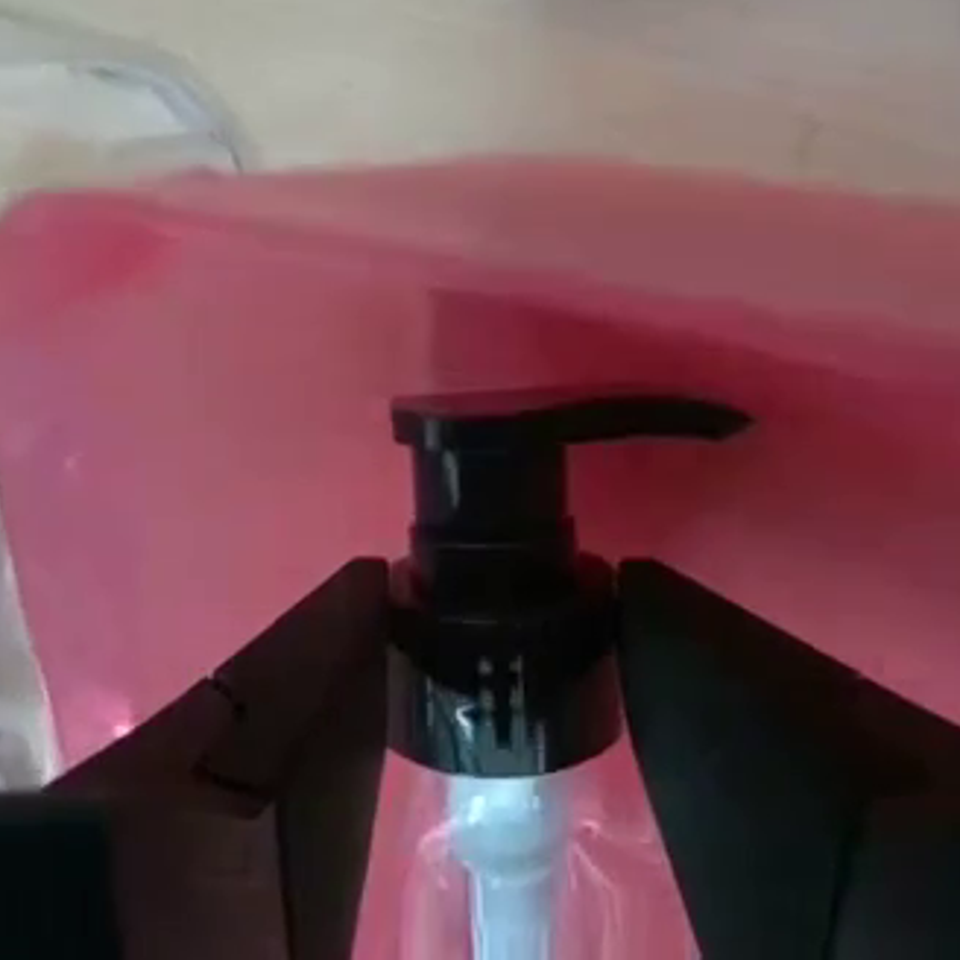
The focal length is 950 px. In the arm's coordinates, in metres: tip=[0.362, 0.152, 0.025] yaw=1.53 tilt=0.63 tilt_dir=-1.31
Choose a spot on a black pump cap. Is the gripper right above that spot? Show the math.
Black pump cap: pixel (501, 440)
Spot straight below the gripper: (509, 607)
Gap right in the picture ≈ 0.000 m
Gap up in the picture ≈ 0.024 m
Picture right, in the arm's axes = (cos(yaw), sin(yaw)) = (cos(1.53), sin(1.53)) = (0.041, 0.999)
Picture up, in the arm's axes = (-sin(yaw), cos(yaw)) = (-0.999, 0.041)
Move = gap right · picture right + gap up · picture up = 0.000 · (0.041, 0.999) + 0.024 · (-0.999, 0.041) = (-0.024, 0.001) m
New position = tip + move = (0.362, 0.152) + (-0.024, 0.001) = (0.338, 0.153) m
Length of the move = √((-0.024)² + 0.001²) = 0.024 m
Lined up (within 0.02 m)? 0.024 ≥ 0.02, so no
